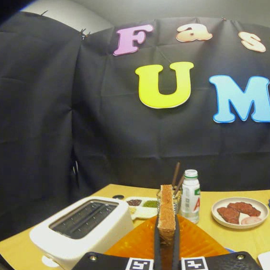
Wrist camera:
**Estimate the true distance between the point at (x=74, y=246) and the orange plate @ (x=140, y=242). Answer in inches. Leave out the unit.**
6.0

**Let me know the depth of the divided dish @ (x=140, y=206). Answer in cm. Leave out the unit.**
53.1

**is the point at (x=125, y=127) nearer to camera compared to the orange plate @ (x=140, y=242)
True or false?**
false

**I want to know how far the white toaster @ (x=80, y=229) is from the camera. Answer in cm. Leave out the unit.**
20.3

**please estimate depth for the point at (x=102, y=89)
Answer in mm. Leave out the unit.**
904

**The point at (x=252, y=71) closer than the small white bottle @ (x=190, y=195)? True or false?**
false

